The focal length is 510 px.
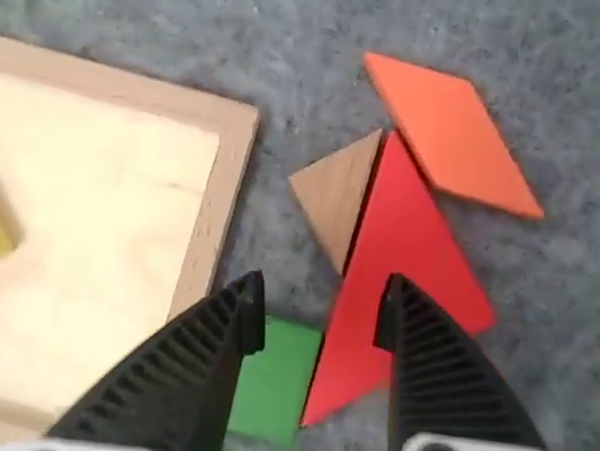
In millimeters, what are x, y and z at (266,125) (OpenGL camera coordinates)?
(-11, 33, -169)

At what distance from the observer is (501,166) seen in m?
0.16

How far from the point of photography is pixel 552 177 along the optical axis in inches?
6.71

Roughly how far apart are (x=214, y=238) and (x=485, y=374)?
9.0 centimetres

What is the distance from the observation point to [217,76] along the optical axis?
169 mm

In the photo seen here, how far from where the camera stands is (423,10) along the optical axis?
0.17 m

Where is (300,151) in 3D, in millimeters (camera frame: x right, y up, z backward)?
(0, 24, -168)

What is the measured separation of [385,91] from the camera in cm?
16.3

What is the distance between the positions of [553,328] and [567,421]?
2.9 centimetres

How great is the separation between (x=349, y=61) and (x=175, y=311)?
99mm

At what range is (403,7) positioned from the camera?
0.563 ft

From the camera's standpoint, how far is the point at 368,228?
16.5 centimetres

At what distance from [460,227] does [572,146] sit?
4.6 centimetres

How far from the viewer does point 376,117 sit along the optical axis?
170 millimetres

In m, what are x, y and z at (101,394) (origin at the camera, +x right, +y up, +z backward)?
(-0.033, -0.028, -0.086)

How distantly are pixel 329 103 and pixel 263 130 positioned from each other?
0.02m

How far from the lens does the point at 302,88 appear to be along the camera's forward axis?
0.17 m

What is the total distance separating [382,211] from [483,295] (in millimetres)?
41
